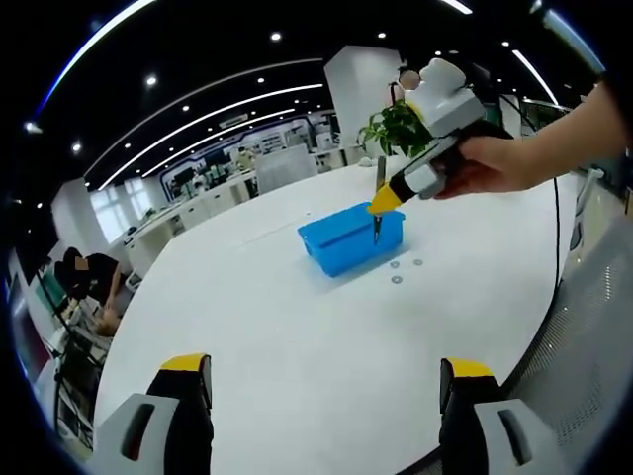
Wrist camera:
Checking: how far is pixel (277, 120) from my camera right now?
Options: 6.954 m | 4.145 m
4.145 m
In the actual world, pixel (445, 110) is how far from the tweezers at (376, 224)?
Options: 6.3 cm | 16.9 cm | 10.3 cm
16.9 cm
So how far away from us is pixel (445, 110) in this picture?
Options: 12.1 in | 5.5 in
5.5 in
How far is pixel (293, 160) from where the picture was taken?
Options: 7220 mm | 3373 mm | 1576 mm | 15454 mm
1576 mm
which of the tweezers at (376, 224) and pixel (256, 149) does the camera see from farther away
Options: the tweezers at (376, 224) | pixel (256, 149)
pixel (256, 149)
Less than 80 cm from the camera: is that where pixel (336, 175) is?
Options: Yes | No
No
